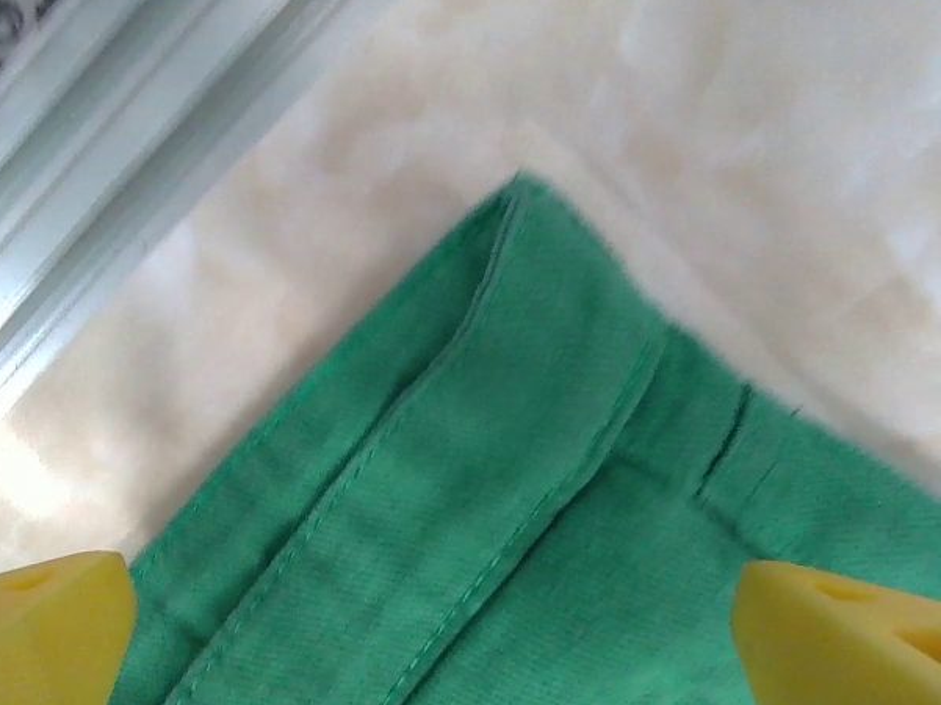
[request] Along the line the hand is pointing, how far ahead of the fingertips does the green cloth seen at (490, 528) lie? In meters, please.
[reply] About 0.018 meters.
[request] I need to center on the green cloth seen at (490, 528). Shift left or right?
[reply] Right.
